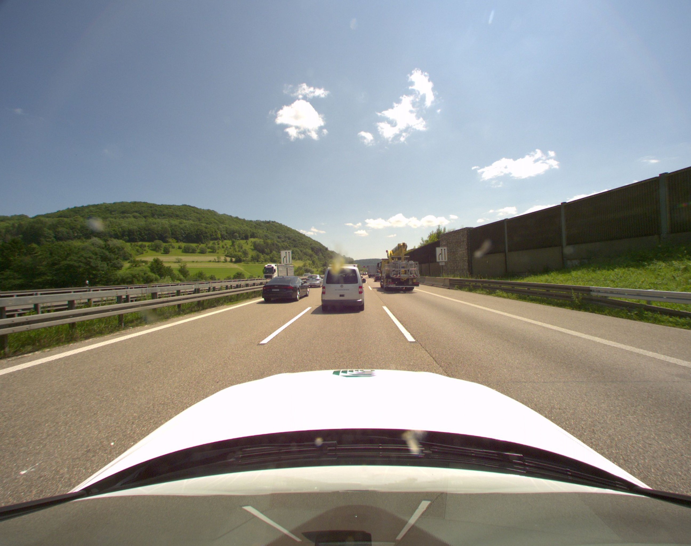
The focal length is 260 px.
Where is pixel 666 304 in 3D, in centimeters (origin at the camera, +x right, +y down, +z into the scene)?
(921, 94, 754)

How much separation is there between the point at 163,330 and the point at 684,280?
17.8 meters

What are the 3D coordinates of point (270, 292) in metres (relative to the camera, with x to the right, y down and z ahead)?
(-4.15, 1.09, 13.37)

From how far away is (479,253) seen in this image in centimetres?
2576

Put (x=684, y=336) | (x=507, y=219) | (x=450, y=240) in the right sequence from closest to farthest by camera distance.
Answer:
(x=684, y=336) < (x=507, y=219) < (x=450, y=240)

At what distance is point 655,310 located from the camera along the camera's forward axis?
7.50 m

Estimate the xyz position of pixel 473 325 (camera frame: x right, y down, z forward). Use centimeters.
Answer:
(340, 147, 714)

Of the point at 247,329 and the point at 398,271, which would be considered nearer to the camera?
the point at 247,329

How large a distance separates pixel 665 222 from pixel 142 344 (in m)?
21.0

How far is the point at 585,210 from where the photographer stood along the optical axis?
623 inches

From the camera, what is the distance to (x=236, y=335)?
256 inches

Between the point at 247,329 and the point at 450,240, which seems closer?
the point at 247,329

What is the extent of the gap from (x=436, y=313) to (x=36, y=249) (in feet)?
385

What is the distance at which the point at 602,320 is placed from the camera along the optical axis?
25.3 ft

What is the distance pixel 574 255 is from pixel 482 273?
8.92m

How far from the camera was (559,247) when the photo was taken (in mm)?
17593

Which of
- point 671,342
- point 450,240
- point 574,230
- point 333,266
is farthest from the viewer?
point 450,240

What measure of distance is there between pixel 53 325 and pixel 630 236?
23067mm

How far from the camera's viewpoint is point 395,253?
21.6 m

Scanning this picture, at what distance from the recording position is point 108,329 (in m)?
7.55

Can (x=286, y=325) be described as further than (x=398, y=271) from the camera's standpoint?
No

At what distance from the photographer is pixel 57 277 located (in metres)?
69.8

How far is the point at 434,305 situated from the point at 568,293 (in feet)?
17.2
